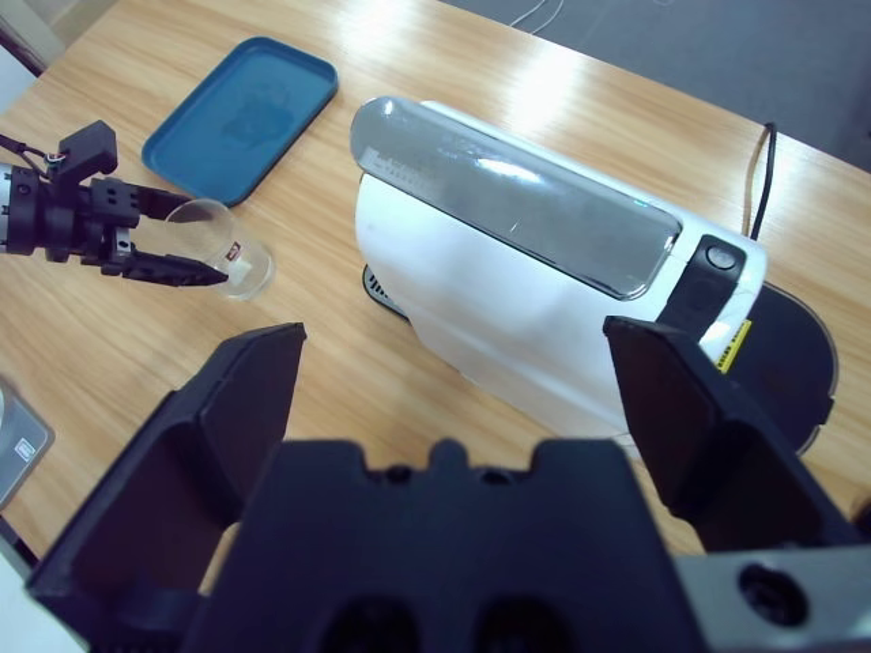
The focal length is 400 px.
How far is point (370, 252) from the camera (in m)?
0.237
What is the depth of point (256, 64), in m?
0.529
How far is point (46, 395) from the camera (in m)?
0.427
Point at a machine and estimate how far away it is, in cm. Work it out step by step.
Pixel: (504, 272)
Endpoints: (355, 224), (835, 371)
Span in the image = √((835 - 355)² + (371 - 224)²) = 502 px
Real span ≈ 26.7 cm
Depth = focal length · real span / span in the image = 400 · 26.7 / 502 = 21.3 cm
